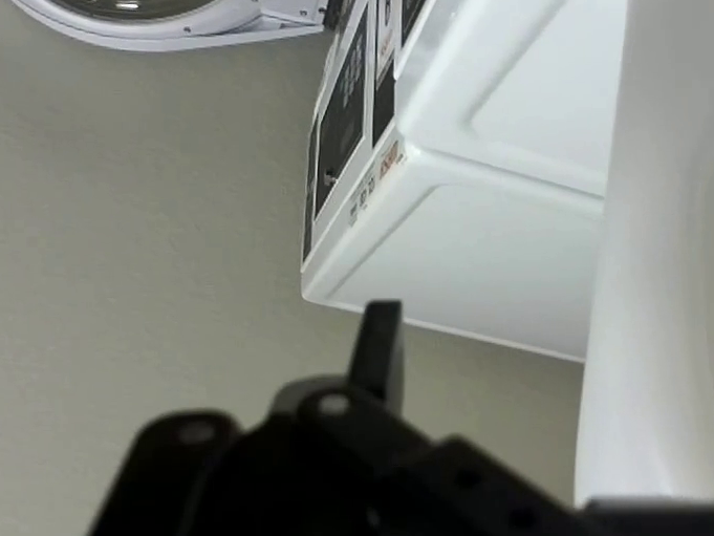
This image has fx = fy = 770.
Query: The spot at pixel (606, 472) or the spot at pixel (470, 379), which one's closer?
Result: The spot at pixel (606, 472)
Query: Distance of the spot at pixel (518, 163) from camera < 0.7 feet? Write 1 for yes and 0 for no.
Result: 0
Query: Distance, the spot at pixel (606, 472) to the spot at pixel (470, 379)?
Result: Roughly 4 feet
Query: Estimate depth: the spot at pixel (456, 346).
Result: Roughly 4 feet
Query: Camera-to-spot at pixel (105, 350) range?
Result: Roughly 4 feet
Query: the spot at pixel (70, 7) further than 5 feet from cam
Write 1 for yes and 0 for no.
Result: 0
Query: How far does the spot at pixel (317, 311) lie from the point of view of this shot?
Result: Roughly 4 feet
